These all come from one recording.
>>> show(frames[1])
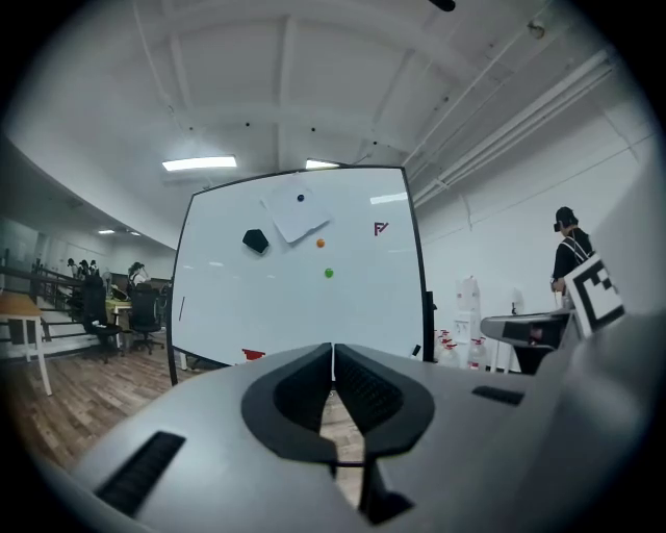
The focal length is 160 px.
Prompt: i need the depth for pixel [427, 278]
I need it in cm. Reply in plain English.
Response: About 298 centimetres.

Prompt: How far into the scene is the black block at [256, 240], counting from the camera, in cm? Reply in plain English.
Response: Its depth is about 59 centimetres.

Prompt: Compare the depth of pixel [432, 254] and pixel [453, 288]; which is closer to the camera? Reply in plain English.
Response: Pretty sure it's pixel [453, 288].

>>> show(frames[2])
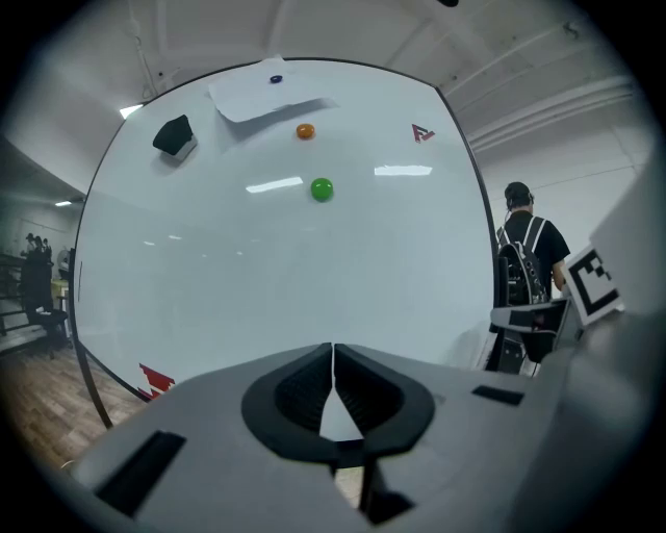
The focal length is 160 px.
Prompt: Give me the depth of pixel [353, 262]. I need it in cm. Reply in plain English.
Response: I'd estimate 20 centimetres.

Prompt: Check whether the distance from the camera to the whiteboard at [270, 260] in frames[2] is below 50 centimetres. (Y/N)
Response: Y

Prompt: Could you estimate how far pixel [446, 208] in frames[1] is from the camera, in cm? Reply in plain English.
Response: Its depth is about 256 centimetres.

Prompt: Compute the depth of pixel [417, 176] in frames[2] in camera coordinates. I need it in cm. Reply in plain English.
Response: Roughly 23 centimetres.

